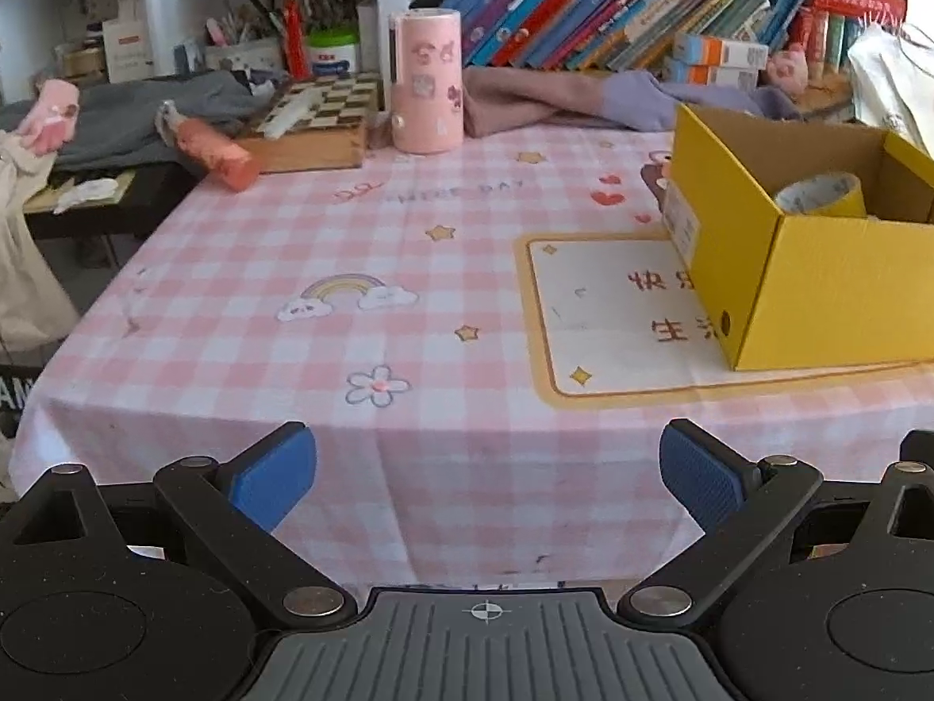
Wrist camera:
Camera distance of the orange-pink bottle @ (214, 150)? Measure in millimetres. 580 millimetres
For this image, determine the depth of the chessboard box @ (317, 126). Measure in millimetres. 627 millimetres
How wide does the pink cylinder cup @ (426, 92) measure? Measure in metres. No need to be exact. 0.08 metres
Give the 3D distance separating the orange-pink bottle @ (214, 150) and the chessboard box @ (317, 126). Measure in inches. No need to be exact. 5 inches
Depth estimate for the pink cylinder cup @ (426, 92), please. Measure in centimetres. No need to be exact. 63 centimetres
